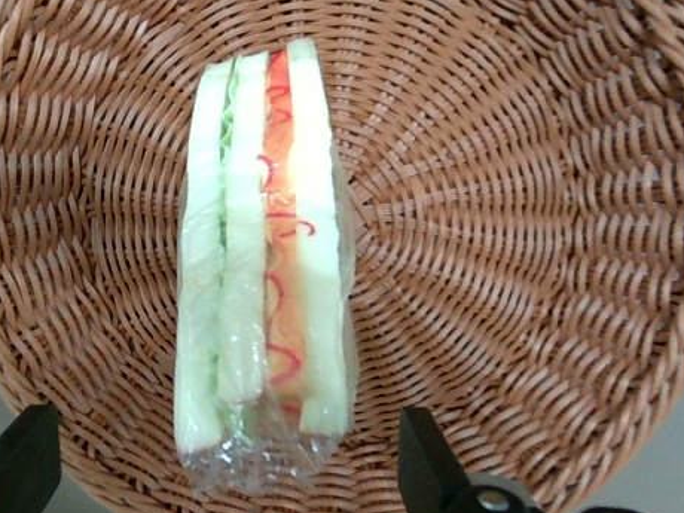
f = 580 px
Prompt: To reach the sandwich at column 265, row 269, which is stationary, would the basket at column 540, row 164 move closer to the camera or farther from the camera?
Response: closer

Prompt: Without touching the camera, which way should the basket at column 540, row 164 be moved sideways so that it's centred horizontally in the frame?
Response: left

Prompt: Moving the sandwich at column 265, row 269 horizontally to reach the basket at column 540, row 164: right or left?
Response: right

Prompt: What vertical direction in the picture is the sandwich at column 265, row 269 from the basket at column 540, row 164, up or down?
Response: down

